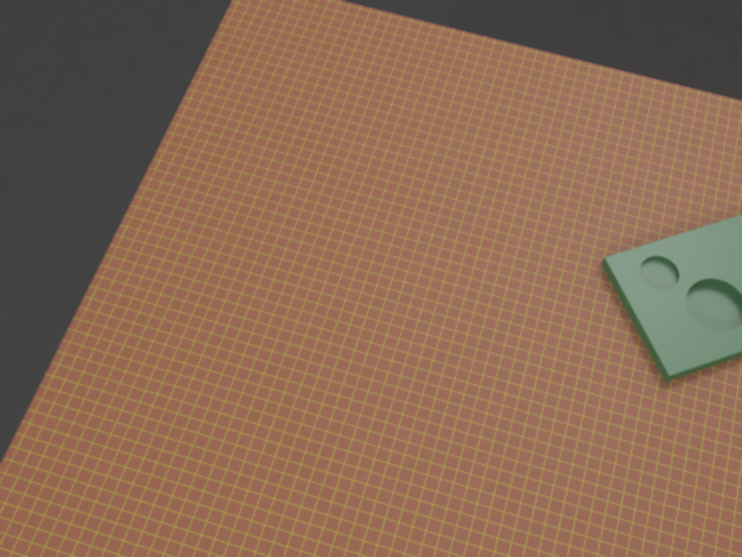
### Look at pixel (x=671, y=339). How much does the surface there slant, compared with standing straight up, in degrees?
90°

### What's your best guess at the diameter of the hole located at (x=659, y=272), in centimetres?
2.9 cm

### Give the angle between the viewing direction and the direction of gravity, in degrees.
30°

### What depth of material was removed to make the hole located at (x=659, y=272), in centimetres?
0.5 cm

